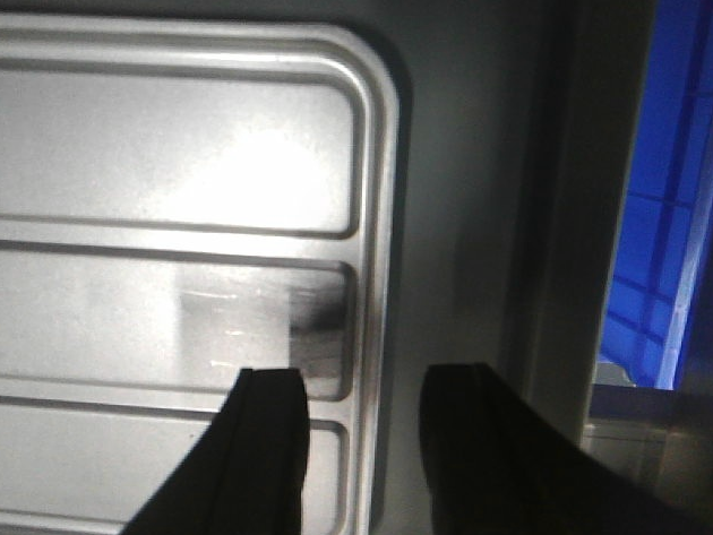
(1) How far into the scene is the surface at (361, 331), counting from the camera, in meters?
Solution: 0.144 meters
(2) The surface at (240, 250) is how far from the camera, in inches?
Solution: 5.3 inches
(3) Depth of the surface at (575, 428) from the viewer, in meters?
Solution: 0.150 meters
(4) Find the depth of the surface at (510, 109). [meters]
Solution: 0.128 meters
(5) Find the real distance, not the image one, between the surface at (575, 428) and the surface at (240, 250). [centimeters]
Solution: 9.8 centimeters
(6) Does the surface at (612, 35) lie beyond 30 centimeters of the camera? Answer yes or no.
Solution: no
